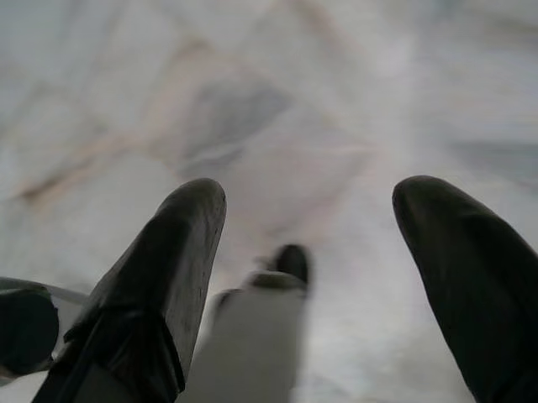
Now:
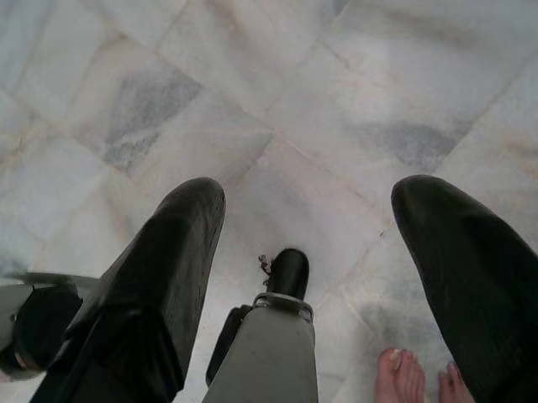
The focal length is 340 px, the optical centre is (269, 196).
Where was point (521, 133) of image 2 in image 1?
out of view
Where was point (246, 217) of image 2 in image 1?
[339, 240]
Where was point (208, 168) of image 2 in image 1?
[298, 186]
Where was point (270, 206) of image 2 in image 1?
[366, 228]
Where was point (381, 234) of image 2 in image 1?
hidden
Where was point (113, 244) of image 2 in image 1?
hidden
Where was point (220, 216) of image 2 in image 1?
on the gripper
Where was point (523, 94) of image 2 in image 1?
out of view
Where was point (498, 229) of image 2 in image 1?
on the gripper
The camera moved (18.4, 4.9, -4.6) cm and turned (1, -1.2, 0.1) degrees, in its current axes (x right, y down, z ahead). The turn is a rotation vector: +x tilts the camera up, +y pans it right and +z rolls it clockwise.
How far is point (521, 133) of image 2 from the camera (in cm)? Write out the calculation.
In image 1: out of view, so can't triangulate
Depth ≈ 59.5 cm
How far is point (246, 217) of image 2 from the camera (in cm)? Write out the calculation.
In image 1: (339, 240)
Lens distortion: small
Without the rotation = (339, 240) rotated by (-1, 1.2, -0.1) degrees = (347, 246)
Parallax in x = 347 − 246 = 101 px
Pixels from centre = 347 − 269 = 78 px
Depth = (focal length × move right − pixels from centre × move ahead) ÷ parallax = (340 × 18.4 − 78 × (-4.6)) ÷ 101 = (6256 − (-358.8)) ÷ 101 = 6614.8 ÷ 101 = 65.5 cm
